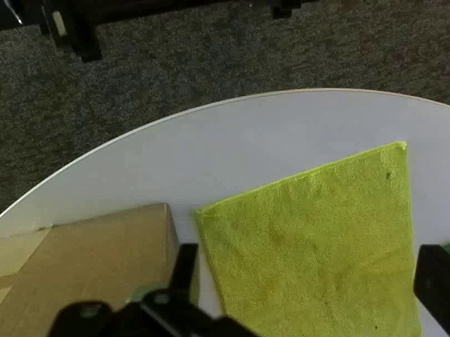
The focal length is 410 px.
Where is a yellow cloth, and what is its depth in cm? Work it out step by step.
Pixel: (308, 237)
Edge pixels: (207, 258), (411, 242)
Apparent size = √((411 − 207)² + (258 − 242)²) = 205 px
Real size ≈ 31.6 cm
Depth = focal length × real size ÷ apparent size = 410 × 31.6 ÷ 205 = 63.2 cm
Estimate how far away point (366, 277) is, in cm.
64.7
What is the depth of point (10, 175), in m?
1.240
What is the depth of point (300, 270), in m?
0.622
